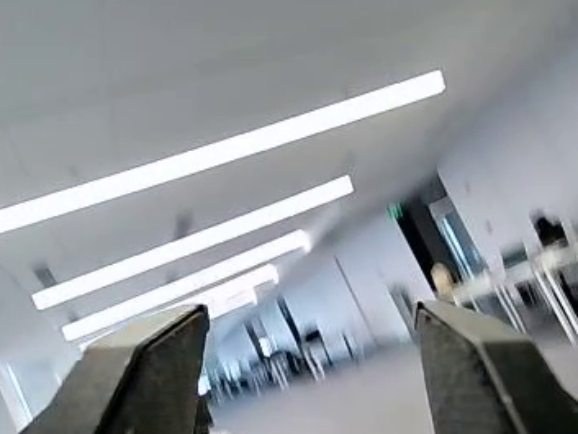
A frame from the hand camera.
Is pixel (166,410) in excess of 4.5 centimeters from the lens? Reply YES or NO.
YES

In three-dimensional space, how far apart are pixel (169,393) and pixel (166,410) (centimetres)? Digits only.
0.3

Is the camera more than 4 centimeters away from pixel (524,374)? Reply YES or NO.
YES

I'm wondering how far pixel (139,431) is from pixel (524,374). [centimetres] Digits only.
5.3

What depth does the camera see pixel (477,372) at (centimetres)? Digits only.
6.6

